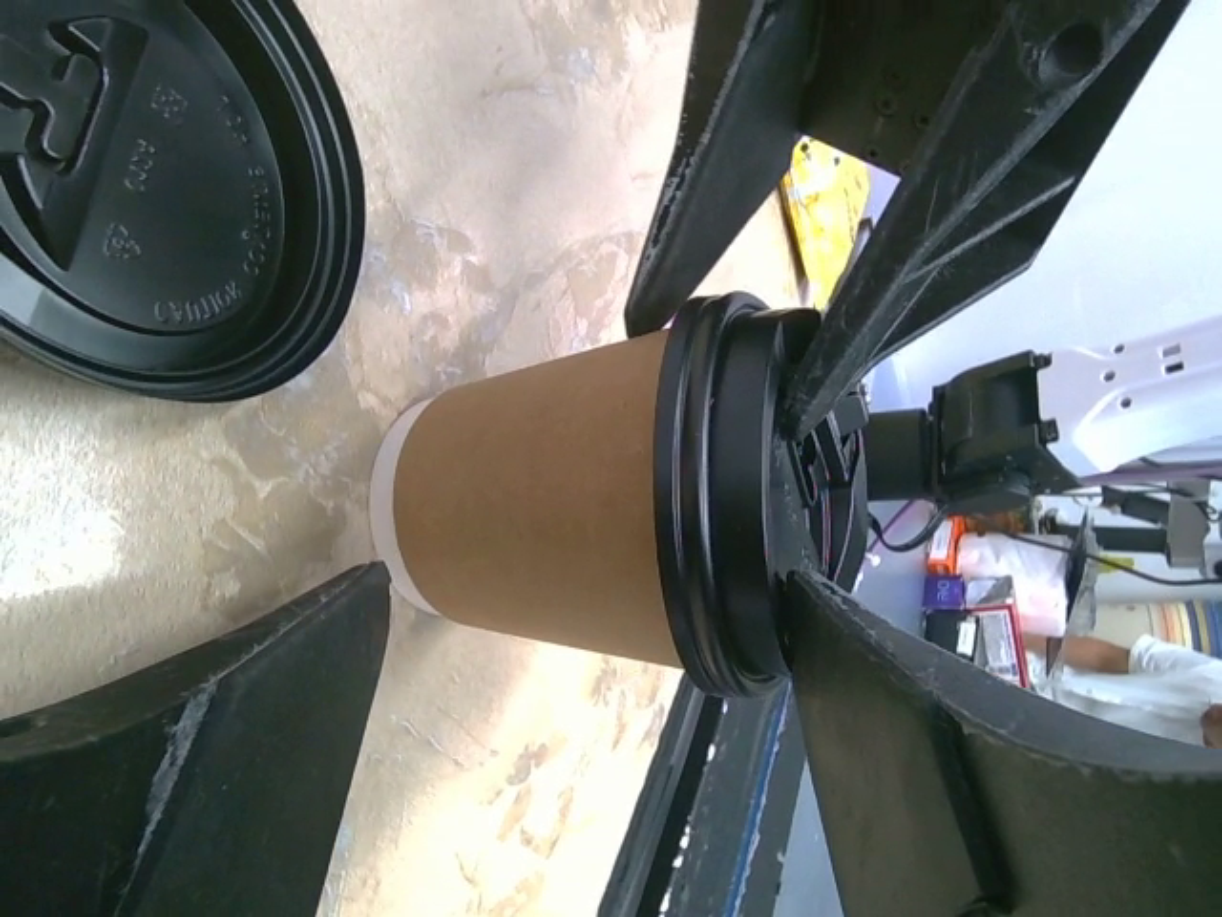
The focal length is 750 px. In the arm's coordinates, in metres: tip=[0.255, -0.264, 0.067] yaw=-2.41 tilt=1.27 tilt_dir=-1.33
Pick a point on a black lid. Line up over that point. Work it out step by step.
Black lid: pixel (184, 199)
Going straight down, the gripper lands at: (582, 587)
Offset right in the picture ≈ -0.057 m
Offset up in the picture ≈ 0.074 m
Picture right, in the arm's axes = (cos(yaw), sin(yaw)) = (cos(-2.41), sin(-2.41)) = (-0.744, -0.668)
Picture up, in the arm's axes = (-sin(yaw), cos(yaw)) = (0.668, -0.744)
Move = offset right × picture right + offset up × picture up = -0.057 × (-0.744, -0.668) + 0.074 × (0.668, -0.744) = (0.092, -0.017) m
Target = tip + move = (0.255, -0.264) + (0.092, -0.017) = (0.347, -0.281) m
Distance to move = √(0.092² + (-0.017)²) = 0.094 m
Already lined up (within 0.02 m)? 0.094 ≥ 0.02, so no
